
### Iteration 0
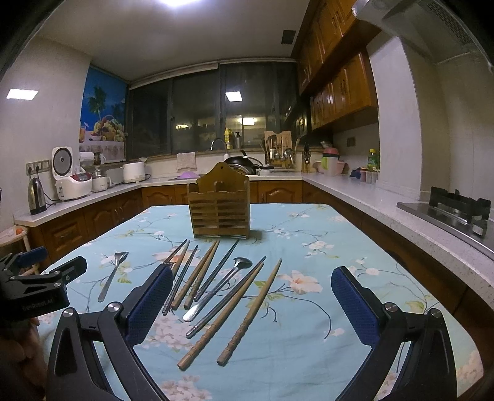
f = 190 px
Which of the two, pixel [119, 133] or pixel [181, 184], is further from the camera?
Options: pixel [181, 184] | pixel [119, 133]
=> pixel [119, 133]
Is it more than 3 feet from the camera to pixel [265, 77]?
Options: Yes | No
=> Yes
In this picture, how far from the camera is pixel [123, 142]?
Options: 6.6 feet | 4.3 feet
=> 6.6 feet

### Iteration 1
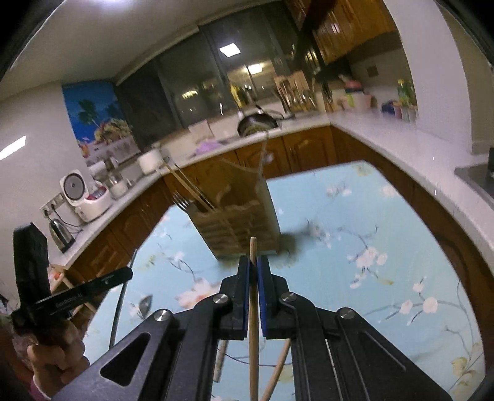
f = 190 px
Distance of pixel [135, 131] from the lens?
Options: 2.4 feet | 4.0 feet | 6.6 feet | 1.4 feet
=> 6.6 feet
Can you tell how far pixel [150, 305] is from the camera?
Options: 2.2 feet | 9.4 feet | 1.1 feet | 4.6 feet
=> 1.1 feet
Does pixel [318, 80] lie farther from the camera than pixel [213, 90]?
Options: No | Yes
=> No
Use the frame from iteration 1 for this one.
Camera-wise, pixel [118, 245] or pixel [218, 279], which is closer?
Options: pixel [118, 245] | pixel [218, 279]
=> pixel [218, 279]
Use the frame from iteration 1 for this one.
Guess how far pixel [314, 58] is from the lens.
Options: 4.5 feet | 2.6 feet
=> 4.5 feet
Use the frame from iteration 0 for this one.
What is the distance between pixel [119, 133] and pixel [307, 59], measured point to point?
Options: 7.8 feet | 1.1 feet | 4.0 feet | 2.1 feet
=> 7.8 feet
